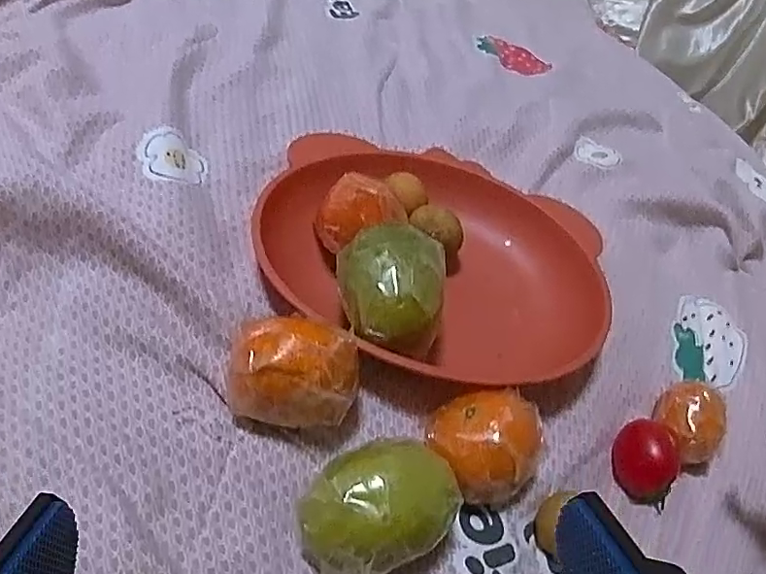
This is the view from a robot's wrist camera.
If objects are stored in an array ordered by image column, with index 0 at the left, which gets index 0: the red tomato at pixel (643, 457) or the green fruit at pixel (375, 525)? the green fruit
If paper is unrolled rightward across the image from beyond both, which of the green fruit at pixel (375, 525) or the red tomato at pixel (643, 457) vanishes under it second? the red tomato
